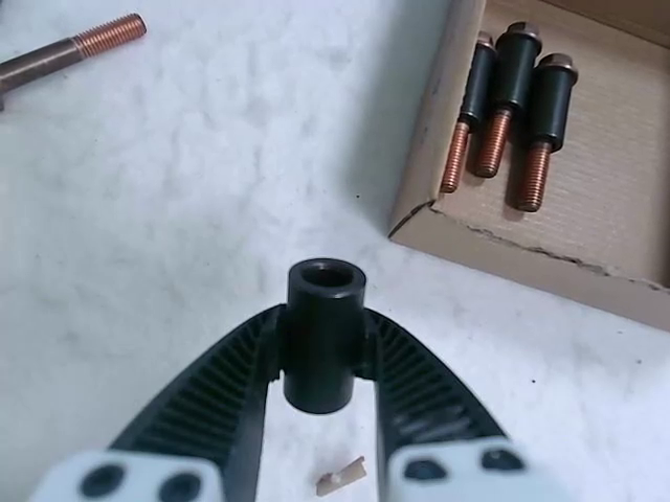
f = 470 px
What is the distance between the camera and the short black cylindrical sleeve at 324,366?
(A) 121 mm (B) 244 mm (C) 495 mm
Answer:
(A) 121 mm
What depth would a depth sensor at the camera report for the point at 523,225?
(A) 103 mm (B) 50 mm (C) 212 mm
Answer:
(C) 212 mm
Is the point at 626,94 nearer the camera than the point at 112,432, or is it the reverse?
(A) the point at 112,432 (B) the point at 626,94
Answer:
(A) the point at 112,432
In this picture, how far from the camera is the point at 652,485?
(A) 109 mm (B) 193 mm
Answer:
(B) 193 mm
